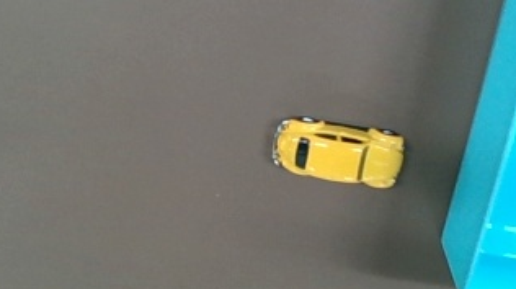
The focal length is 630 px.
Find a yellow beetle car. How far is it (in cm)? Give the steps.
Location: (311, 147)
Endpoints: (273, 142), (402, 162)
Size in the image = √((402 - 273)² + (162 - 142)²) = 131 px
Real size ≈ 10.8 cm
Depth = focal length · real size / size in the image = 630 · 10.8 / 131 = 51.9 cm
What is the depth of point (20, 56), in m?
0.52
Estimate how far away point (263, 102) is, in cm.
53.3
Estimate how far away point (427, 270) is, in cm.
56.8
